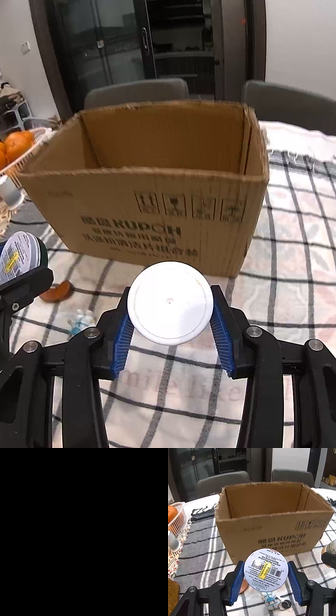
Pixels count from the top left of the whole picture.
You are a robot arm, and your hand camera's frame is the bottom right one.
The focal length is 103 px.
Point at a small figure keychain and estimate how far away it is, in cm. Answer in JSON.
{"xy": [272, 602], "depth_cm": 17.6}
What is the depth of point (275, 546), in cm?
22.1
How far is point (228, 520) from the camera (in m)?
0.144
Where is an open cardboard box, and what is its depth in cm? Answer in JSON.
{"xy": [275, 527], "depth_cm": 17.5}
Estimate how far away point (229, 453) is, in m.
2.316
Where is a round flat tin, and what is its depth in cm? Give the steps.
Location: (266, 571)
Edge pixels: (244, 570), (288, 570)
Span in the image = 288 − 244 = 44 px
Actual span ≈ 4.7 cm
Depth = focal length × actual span ÷ span in the image = 103 × 4.7 ÷ 44 = 11.0 cm
